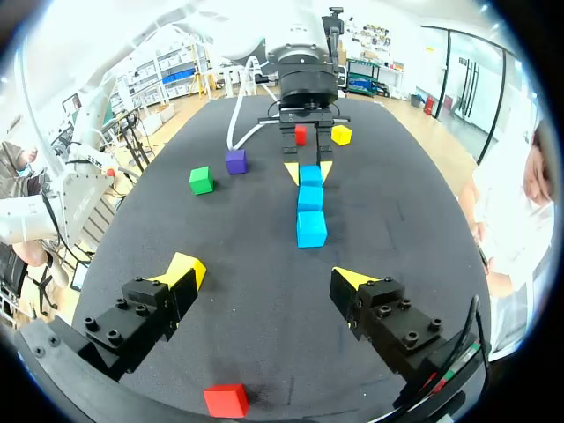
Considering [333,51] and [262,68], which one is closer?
[262,68]

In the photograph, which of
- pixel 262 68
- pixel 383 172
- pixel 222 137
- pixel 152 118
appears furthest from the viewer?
pixel 152 118

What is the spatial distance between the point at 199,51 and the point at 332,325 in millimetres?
4733

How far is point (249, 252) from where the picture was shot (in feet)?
0.699

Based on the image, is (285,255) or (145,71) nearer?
(285,255)

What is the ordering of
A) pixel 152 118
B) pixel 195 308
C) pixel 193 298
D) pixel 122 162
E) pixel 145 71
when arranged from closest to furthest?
pixel 193 298 < pixel 195 308 < pixel 122 162 < pixel 152 118 < pixel 145 71

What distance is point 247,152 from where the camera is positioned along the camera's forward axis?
1.153 ft

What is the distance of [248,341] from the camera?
14.5 centimetres

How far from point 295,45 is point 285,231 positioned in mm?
251

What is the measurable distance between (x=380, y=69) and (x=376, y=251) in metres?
4.904

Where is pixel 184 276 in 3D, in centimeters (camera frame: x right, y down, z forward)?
(-4.5, 3.7, 8.5)

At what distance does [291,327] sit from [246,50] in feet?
1.218

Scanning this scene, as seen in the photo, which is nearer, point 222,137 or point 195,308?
point 195,308

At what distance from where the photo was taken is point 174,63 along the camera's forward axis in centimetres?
297.1

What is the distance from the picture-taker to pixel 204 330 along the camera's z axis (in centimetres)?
15.2

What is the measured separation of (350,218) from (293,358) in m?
0.186

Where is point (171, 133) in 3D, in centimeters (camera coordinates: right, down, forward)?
(-141.4, -102.6, 227.1)

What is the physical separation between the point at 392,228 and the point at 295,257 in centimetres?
14.4

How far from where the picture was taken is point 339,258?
199mm

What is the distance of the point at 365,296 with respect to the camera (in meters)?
0.063

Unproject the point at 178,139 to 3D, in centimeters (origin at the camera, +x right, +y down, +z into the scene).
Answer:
(-23.9, -17.1, 42.6)

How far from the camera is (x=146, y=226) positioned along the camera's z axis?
0.810 feet

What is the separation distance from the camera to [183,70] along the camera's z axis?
3213mm
